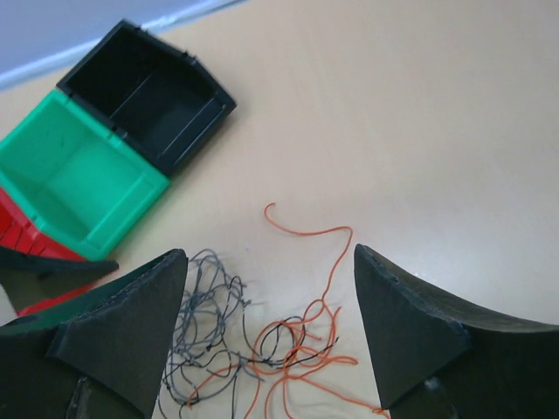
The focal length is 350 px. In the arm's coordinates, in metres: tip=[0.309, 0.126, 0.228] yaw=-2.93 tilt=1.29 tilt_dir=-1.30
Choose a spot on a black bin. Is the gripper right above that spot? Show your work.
Black bin: pixel (150, 91)
Going straight down, the gripper lands at: (328, 314)
Offset right in the picture ≈ -0.222 m
Offset up in the picture ≈ 0.305 m
Picture right, in the arm's axes = (cos(yaw), sin(yaw)) = (cos(-2.93), sin(-2.93)) = (-0.978, -0.210)
Picture up, in the arm's axes = (-sin(yaw), cos(yaw)) = (0.210, -0.978)
Move = offset right × picture right + offset up × picture up = -0.222 × (-0.978, -0.210) + 0.305 × (0.210, -0.978) = (0.281, -0.252) m
New position = tip + move = (0.309, 0.126) + (0.281, -0.252) = (0.590, -0.126) m
Distance to move = √(0.281² + (-0.252)²) = 0.377 m
Lined up (within 0.02 m)? 0.377 ≥ 0.02, so no
